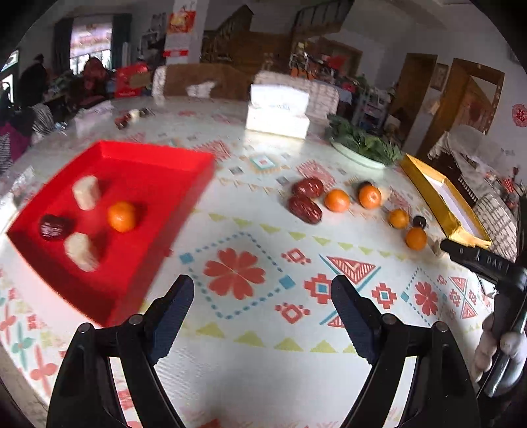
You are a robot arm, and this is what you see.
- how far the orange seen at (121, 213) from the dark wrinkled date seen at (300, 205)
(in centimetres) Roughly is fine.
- around 19 cm
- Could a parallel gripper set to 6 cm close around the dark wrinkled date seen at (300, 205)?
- yep
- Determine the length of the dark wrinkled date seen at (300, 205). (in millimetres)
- around 44 mm
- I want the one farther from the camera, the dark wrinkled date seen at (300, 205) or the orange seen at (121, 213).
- the dark wrinkled date
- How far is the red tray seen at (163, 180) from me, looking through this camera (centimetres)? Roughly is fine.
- around 25 cm
